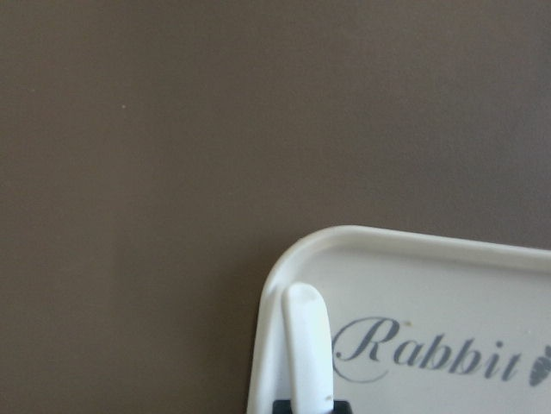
- If you measured straight from the surface at x=444, y=141 to the surface at x=184, y=182 with a ruler, what would you get?
- approx 111 millimeters
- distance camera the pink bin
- I'd need a view that shows the pink bin, and this one doesn't.
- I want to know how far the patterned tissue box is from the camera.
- I don't see the patterned tissue box anywhere in the frame.
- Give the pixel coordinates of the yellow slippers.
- I can't find the yellow slippers in this picture.
- Let me know the depth of the surface at x=380, y=105.
- Roughly 166 millimeters.
- If you measured from the camera, would the handle or the surface at x=290, y=30 be closer?
- Closer: the handle
